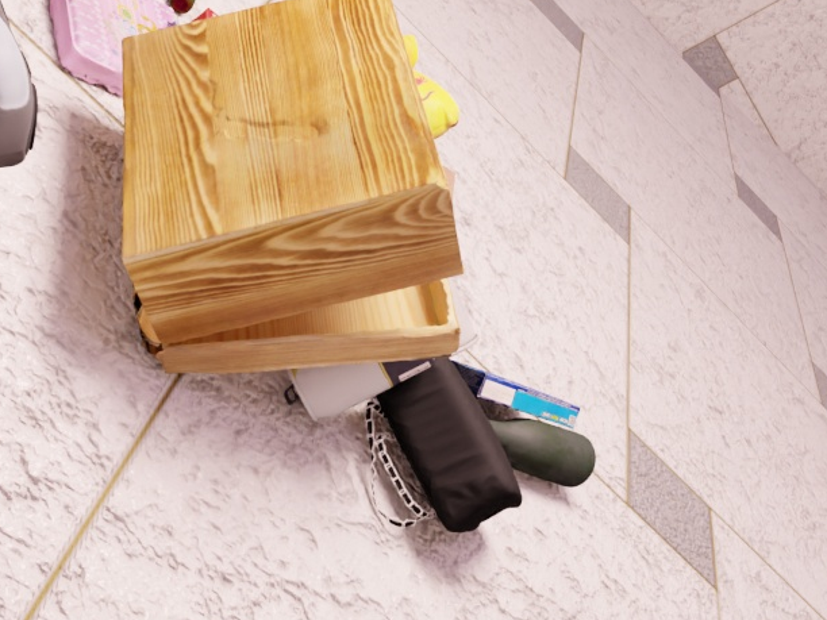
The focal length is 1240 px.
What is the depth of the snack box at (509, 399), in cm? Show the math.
Endpoints: (453, 363), (579, 412)
Actual span ~ 13.2 cm
Span in the image = sqrt((579 - 453)**2 + (412 - 363)**2) = 135 px
Depth = focal length * actual span / span in the image = 1240 * 13.2 / 135 = 121.2 cm
